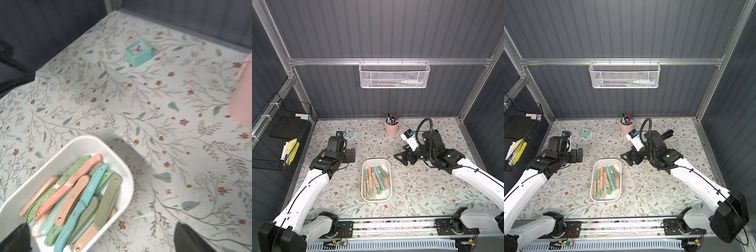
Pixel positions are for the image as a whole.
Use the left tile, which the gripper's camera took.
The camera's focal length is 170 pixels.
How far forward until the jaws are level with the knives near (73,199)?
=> Along where the gripper points, the separation between its tips and the knives near (73,199) is 17.6 cm.
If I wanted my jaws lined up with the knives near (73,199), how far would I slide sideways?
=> The side-to-side move that centers the gripper on the knives near (73,199) is 6.4 cm left.
